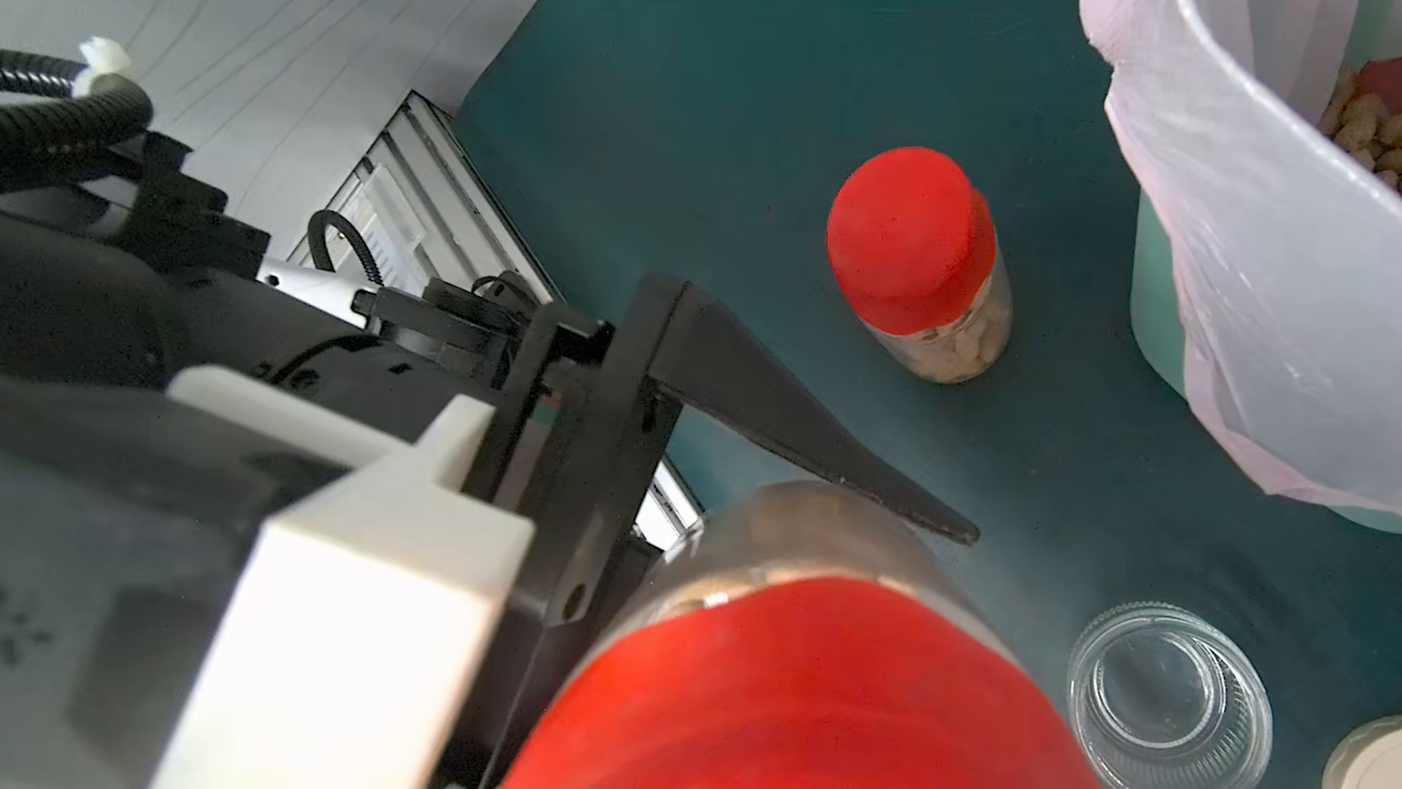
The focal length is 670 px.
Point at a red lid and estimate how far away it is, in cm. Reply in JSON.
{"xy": [911, 227], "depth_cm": 28.0}
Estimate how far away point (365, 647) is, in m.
0.06
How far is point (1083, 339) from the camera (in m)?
0.38
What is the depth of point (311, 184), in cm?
61.3
